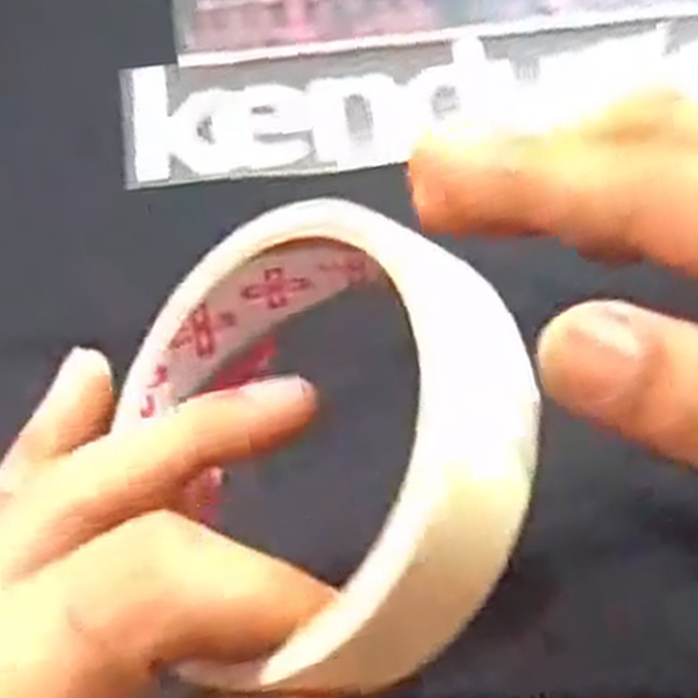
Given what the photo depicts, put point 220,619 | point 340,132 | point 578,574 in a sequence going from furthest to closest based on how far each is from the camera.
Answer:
point 578,574
point 340,132
point 220,619

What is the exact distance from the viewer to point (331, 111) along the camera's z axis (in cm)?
39.2

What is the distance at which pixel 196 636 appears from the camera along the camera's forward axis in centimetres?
18.3

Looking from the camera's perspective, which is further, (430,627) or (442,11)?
(442,11)

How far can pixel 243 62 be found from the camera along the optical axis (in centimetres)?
40.2

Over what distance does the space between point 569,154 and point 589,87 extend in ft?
0.639

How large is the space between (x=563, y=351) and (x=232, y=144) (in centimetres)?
21.9

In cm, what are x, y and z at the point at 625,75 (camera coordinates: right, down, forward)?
(9.3, -9.2, 39.0)

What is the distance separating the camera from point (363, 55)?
0.399 meters

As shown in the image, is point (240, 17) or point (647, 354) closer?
point (647, 354)

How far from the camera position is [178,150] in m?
0.387

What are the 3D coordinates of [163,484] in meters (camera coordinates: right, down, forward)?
(-0.035, 0.026, 0.225)

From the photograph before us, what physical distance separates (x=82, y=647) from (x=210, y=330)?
0.083 meters

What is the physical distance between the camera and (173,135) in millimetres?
390

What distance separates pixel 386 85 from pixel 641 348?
226 mm

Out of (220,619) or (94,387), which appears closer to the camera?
(220,619)

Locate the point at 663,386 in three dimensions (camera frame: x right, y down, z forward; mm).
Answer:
(52, 6, 188)

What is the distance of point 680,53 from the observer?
0.390 m

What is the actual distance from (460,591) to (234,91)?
24.4 centimetres

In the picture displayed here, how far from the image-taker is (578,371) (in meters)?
0.189

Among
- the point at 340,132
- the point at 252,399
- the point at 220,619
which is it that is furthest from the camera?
the point at 340,132

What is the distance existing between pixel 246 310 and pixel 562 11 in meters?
0.214

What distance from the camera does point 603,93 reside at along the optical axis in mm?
389
